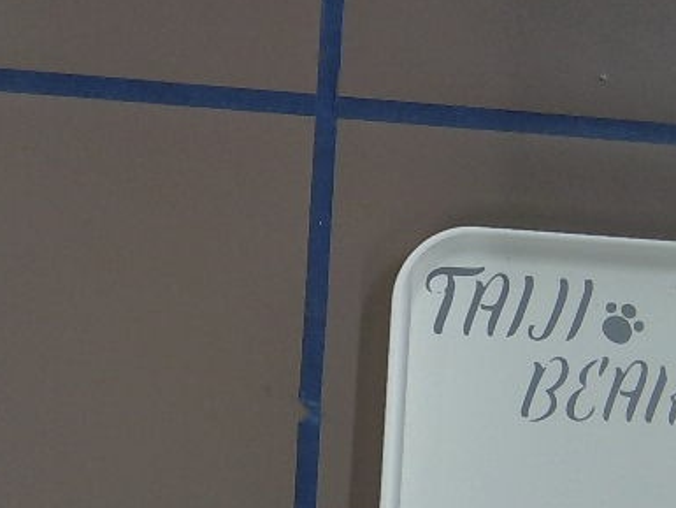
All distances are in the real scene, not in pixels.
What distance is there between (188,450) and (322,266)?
0.100 metres

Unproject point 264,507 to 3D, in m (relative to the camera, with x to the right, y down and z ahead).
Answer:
(-0.033, 0.112, 0.355)

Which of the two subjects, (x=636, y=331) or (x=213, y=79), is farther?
(x=636, y=331)

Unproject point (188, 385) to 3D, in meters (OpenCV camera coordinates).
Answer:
(-0.065, 0.058, 0.352)

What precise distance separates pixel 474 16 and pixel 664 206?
0.408 feet

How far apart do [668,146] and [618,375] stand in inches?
4.28

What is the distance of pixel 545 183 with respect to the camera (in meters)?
0.383

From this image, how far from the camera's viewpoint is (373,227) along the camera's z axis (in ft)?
1.210

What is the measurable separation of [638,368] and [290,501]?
0.563ft

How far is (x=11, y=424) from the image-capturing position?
340 mm

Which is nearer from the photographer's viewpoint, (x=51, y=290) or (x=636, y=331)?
(x=51, y=290)

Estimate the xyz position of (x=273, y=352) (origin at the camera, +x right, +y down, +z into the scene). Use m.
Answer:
(-0.029, 0.044, 0.359)

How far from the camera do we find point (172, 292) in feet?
1.159

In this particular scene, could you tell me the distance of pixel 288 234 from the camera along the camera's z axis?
1.190 ft

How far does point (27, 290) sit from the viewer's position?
343 mm

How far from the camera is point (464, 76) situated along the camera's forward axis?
379mm

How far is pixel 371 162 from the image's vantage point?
1.214 ft

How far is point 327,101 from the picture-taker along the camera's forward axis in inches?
14.49

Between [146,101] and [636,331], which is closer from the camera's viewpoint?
[146,101]

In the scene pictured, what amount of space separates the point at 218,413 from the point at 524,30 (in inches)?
8.72

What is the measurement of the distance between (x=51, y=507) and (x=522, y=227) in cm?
24.3
